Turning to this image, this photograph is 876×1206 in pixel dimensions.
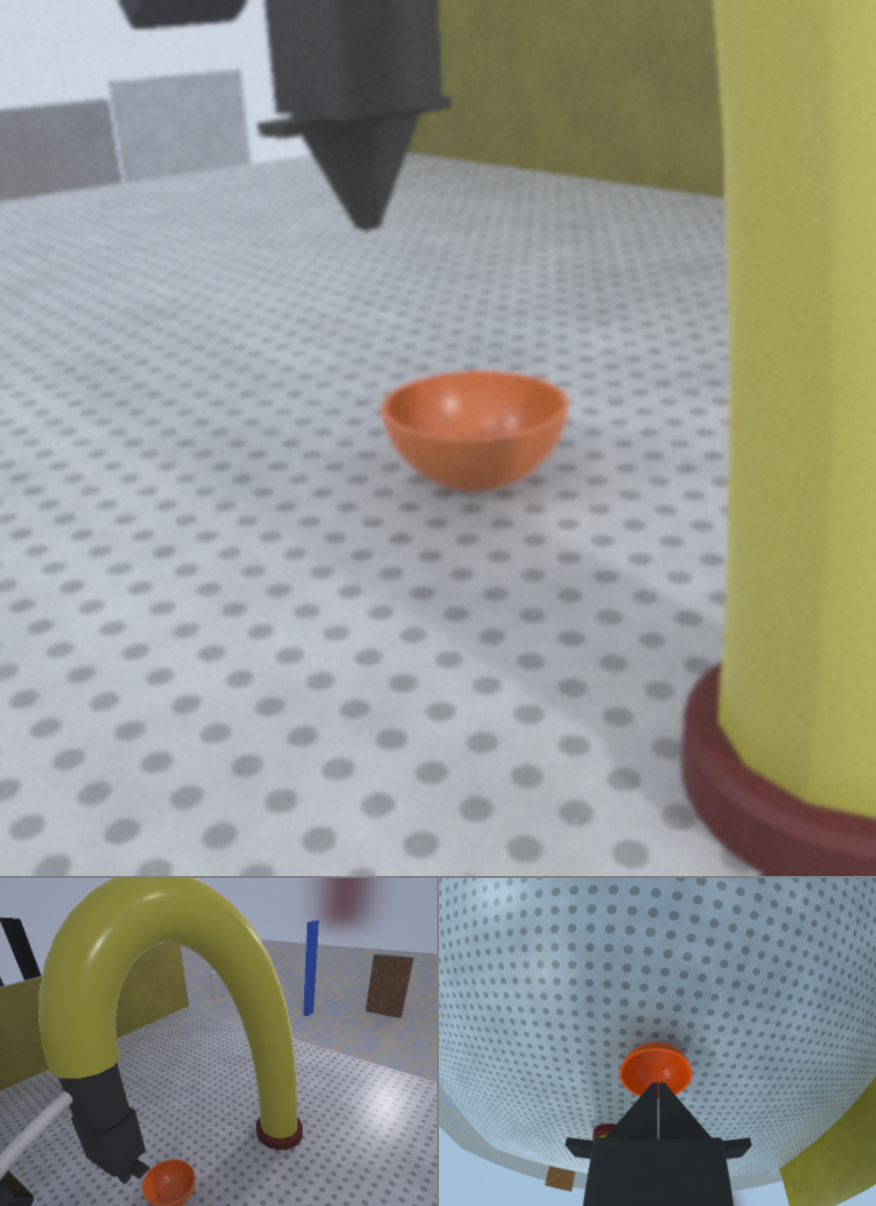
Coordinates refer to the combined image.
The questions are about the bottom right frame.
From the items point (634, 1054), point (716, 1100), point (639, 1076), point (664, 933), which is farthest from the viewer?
point (716, 1100)

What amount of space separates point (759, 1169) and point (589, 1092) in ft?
2.328

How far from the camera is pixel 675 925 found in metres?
0.174

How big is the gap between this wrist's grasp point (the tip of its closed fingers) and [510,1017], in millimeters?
226

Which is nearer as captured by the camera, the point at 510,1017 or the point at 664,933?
the point at 664,933

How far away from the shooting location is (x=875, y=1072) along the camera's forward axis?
0.320 meters

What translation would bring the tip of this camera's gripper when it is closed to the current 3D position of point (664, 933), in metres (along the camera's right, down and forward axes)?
(0.006, -0.134, 0.035)

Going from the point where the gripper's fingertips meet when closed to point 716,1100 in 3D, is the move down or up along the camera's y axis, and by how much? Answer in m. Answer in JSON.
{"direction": "down", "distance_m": 0.068}

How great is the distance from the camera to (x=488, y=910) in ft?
0.470

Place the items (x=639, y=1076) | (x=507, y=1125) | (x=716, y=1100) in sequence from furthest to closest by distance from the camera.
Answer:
(x=507, y=1125) > (x=716, y=1100) > (x=639, y=1076)

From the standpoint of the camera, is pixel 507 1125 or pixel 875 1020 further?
pixel 507 1125

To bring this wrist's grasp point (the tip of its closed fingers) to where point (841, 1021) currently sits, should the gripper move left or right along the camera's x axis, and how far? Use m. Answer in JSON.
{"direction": "right", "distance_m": 0.291}

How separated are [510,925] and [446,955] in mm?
140

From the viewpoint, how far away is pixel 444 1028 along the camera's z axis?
9.18 inches

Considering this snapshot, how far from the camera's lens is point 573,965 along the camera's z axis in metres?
0.195

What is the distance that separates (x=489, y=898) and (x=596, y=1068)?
0.265 m

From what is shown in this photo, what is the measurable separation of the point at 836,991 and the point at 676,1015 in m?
0.232

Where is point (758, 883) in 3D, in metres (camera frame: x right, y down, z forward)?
(0.098, -0.154, 0.142)

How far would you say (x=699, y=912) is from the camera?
165mm

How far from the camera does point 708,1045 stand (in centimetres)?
25.9

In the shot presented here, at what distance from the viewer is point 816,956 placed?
18.1 centimetres

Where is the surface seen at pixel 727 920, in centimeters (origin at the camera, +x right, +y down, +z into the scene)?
(6.8, -11.8, 16.9)

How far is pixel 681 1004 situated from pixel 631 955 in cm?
7.6

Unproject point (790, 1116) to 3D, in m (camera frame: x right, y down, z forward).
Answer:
(0.308, 0.174, 0.386)

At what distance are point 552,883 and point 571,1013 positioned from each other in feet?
0.490

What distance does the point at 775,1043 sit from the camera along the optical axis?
25.8 cm
